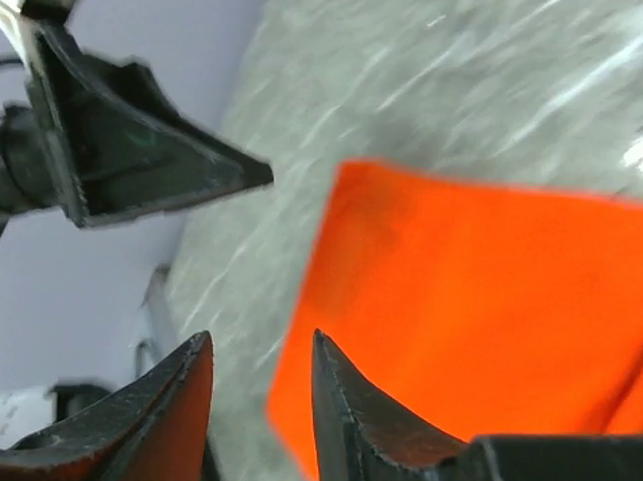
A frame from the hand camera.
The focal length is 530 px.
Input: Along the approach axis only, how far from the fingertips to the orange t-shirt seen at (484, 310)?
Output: 7.0 centimeters.
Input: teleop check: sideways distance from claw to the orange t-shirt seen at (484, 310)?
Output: 10.3 centimeters right.
